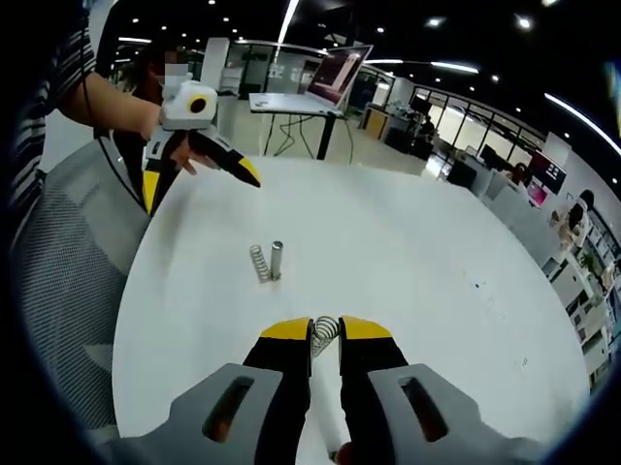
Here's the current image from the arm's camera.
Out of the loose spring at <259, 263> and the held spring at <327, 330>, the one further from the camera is the loose spring.
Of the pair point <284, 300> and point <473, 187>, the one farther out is point <473, 187>.
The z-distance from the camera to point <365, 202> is 45.9 centimeters.
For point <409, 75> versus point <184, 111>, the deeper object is point <409, 75>.
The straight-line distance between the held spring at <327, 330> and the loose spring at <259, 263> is 17.1 centimeters.
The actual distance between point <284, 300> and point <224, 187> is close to 28.2 centimeters.
